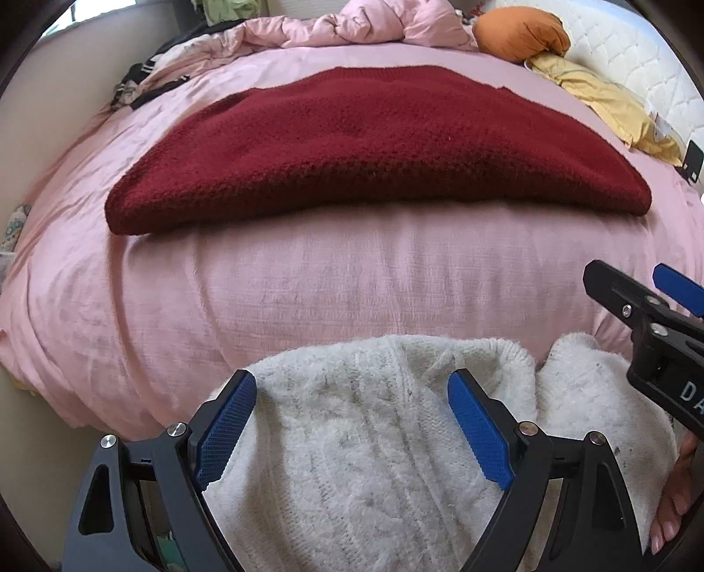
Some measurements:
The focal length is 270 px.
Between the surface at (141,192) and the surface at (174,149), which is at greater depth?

surface at (174,149)

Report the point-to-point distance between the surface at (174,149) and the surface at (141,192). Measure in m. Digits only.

0.065

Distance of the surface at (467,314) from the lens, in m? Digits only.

0.142

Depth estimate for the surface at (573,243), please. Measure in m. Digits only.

0.151

